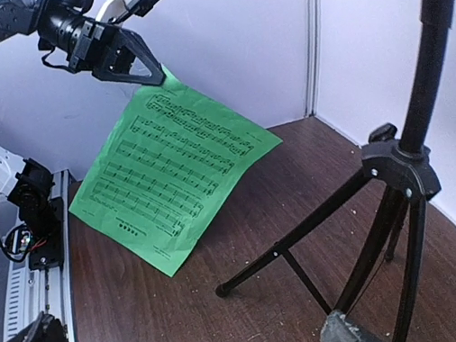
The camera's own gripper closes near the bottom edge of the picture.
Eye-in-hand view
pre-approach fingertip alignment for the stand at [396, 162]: 0.145 m to the right; 0.021 m up
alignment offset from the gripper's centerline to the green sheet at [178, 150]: 0.013 m to the left; 0.052 m down
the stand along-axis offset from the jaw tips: 0.105 m
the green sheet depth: 0.410 m
